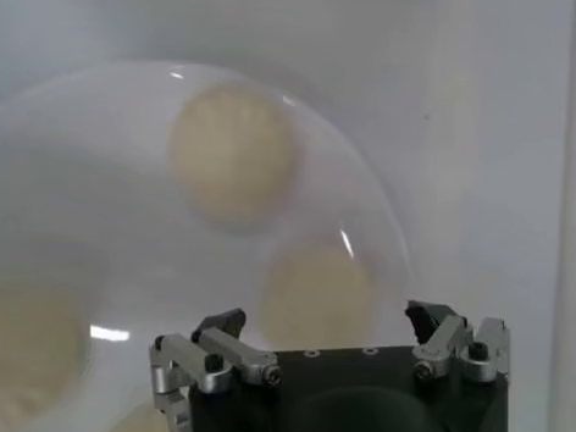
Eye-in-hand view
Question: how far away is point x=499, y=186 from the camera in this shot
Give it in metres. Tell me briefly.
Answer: Along the camera's viewing axis, point x=499, y=186 is 0.357 m out.

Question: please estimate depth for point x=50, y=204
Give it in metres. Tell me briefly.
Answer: Point x=50, y=204 appears at a camera distance of 0.253 m.

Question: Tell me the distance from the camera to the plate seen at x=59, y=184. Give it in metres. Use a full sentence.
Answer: The camera sees the plate seen at x=59, y=184 at a depth of 0.254 m.

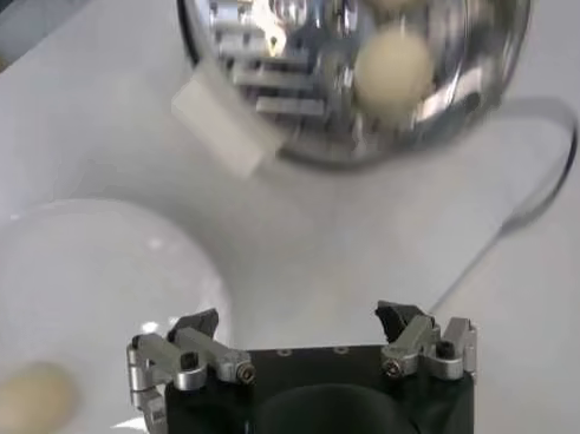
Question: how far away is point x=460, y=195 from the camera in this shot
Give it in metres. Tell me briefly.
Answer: Along the camera's viewing axis, point x=460, y=195 is 0.587 m out.

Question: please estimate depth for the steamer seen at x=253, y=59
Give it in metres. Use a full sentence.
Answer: The steamer seen at x=253, y=59 appears at a camera distance of 0.348 m.

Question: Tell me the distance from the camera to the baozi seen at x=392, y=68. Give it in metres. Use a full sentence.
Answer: The camera sees the baozi seen at x=392, y=68 at a depth of 0.361 m.

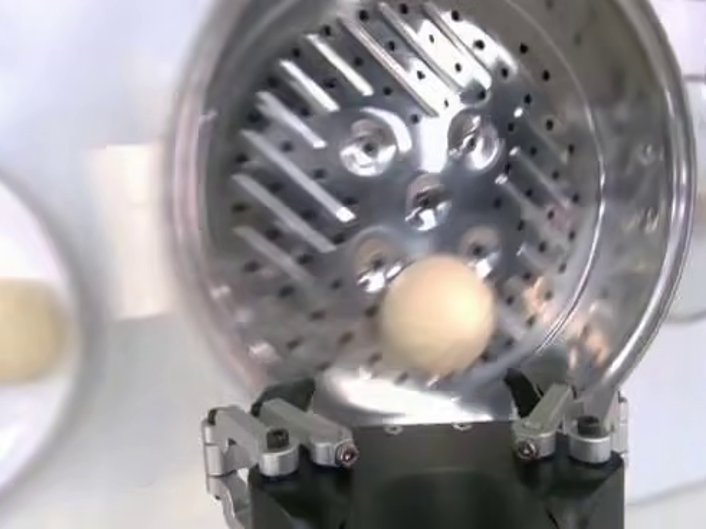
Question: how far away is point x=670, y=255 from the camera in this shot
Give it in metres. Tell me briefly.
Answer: Along the camera's viewing axis, point x=670, y=255 is 0.281 m out.

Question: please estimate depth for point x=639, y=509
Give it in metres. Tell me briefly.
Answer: Point x=639, y=509 appears at a camera distance of 0.542 m.

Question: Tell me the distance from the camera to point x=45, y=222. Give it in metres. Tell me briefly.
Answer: The camera sees point x=45, y=222 at a depth of 0.394 m.

